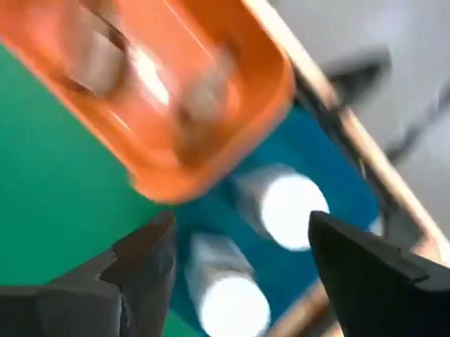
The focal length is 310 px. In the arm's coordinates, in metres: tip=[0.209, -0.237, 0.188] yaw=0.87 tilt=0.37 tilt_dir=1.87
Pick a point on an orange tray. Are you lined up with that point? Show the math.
Orange tray: at (177, 29)
Going straight down, the gripper lands at: (200, 188)
Gap right in the image: about -0.011 m
Gap up in the image: about 0.137 m
Image right, in the arm's axes = (cos(yaw), sin(yaw)) = (cos(0.87), sin(0.87)) = (0.645, 0.764)
Image up, in the arm's axes = (-sin(yaw), cos(yaw)) = (-0.764, 0.645)
Move = gap right * image right + gap up * image up = -0.011 * (0.645, 0.764) + 0.137 * (-0.764, 0.645) = (-0.112, 0.080) m
Target = tip + move = (0.209, -0.237) + (-0.112, 0.080) = (0.097, -0.157) m
Distance to move = sqrt((-0.112)^2 + 0.080^2) = 0.138 m
Lined up (within 0.02 m)? 0.138 >= 0.02, so no
